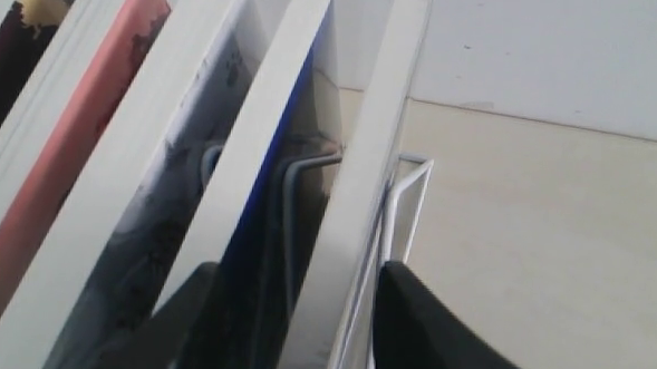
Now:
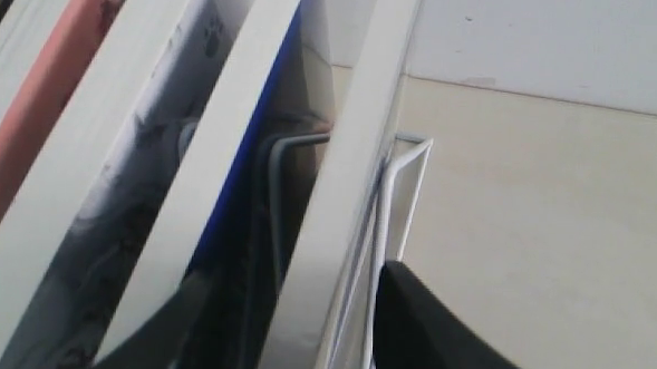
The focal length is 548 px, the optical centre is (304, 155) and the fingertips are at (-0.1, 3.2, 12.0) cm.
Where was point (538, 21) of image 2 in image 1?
[533, 50]
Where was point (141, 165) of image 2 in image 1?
[169, 185]
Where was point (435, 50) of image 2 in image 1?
[436, 75]
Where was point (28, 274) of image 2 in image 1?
[71, 282]
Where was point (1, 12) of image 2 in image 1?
[42, 43]
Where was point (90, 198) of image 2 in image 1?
[126, 215]
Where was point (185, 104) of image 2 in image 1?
[208, 129]
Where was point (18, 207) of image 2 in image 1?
[63, 218]
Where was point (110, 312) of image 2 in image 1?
[138, 320]
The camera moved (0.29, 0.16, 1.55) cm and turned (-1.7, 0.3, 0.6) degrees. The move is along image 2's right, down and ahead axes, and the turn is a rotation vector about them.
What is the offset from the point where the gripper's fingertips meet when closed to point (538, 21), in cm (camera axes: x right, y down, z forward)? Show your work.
In image 1: (533, 50)
Lens distortion: small, but there's too little parallax to triangulate reliably
Depth by eye: about 28.1 cm
Right of the camera = (x - centre x) * depth / focal length = (538 - 304) * 28.1 / 548 = 12.0 cm
Down from the camera = (y - centre y) * depth / focal length = (21 - 155) * 28.1 / 548 = -6.9 cm
Offset = (right, down, depth) - fingertips = (12.0, -6.9, 28.1) - (-0.1, 3.2, 12.0) = (12.1, -10.1, 16.1) cm
Between the fingers? no
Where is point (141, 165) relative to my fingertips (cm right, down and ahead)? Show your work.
In image 1: (169, 185)
Lens distortion: small
With the camera's turn undone = (169, 185) rotated by (1.7, -0.3, -0.6) degrees = (166, 170)
Parallax in x = 166 - 141 = 25 px
Pixels from centre = 166 - 304 = -138 px
Depth = (focal length * move right - pixels from centre * move ahead) / parallax = (548 * 0.29 - (-138) * 1.55) / 25 = (158.92 - (-213.9)) / 25 = 372.82 / 25 = 14.9 cm
Right of the camera = (x - centre x) * depth / focal length = (141 - 304) * 14.9 / 548 = -4.4 cm
Down from the camera = (y - centre y) * depth / focal length = (165 - 155) * 14.9 / 548 = 0.3 cm
Offset = (right, down, depth) - fingertips = (-4.4, 0.3, 14.9) - (-0.1, 3.2, 12.0) = (-4.3, -2.9, 2.9) cm
Between the fingers? no
